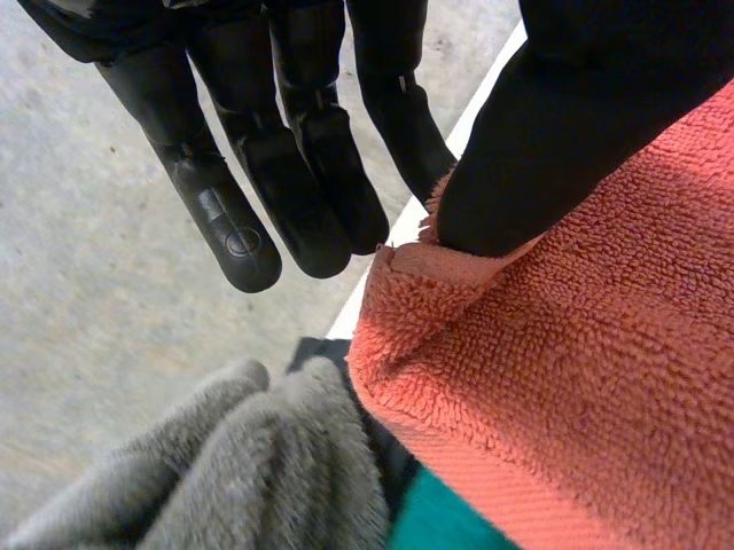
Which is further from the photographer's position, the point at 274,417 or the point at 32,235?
the point at 32,235

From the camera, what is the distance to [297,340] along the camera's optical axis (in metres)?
0.56

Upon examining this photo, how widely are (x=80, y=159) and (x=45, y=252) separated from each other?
106 mm

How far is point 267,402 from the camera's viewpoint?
0.17m

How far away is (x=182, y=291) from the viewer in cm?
51.9

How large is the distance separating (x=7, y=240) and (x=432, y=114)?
1.679 feet

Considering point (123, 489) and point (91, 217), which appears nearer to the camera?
point (123, 489)

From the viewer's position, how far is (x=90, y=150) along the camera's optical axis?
0.48 meters

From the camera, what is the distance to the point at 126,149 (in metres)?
0.49

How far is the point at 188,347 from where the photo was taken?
1.726 feet

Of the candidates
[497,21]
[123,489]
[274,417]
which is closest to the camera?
[123,489]

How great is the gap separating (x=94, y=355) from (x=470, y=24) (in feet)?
2.05

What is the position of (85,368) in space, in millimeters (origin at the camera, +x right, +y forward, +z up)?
(-314, 495, -100)

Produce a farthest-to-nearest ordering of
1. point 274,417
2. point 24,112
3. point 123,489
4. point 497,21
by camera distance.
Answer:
point 497,21 > point 24,112 > point 274,417 > point 123,489

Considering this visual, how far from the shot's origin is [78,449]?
0.50 m

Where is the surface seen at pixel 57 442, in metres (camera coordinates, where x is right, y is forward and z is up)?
(-0.343, 0.493, -0.182)

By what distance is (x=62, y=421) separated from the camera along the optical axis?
0.49m

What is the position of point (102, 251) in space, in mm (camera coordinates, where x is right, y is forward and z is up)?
(-292, 492, 30)

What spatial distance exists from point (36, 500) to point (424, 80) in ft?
2.21

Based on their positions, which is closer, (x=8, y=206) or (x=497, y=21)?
(x=8, y=206)

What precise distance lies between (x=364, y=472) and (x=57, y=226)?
47.5 centimetres

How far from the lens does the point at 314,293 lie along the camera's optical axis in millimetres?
565

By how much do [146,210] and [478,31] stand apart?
1.593ft
